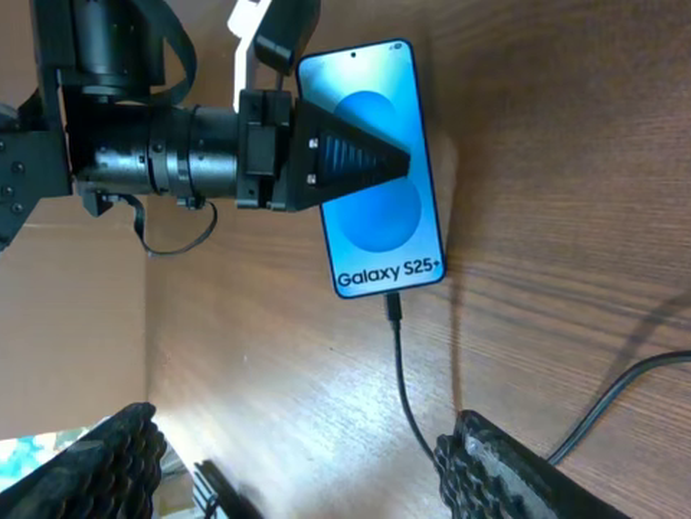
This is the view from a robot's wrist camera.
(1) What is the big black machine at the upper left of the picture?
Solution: A robot arm with a gripper
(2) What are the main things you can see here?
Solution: Robot arm, phone, cables, wooden table, gripper fingers
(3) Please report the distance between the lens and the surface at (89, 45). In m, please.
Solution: 0.241
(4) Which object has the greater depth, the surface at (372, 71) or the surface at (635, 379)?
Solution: surface at (372, 71)
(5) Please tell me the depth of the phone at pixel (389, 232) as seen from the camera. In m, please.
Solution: 0.311
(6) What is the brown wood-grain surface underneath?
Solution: The smartphone is lying on the wood-grain surface, beneath the tip of the black gripper.
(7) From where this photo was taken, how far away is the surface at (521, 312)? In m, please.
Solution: 0.281
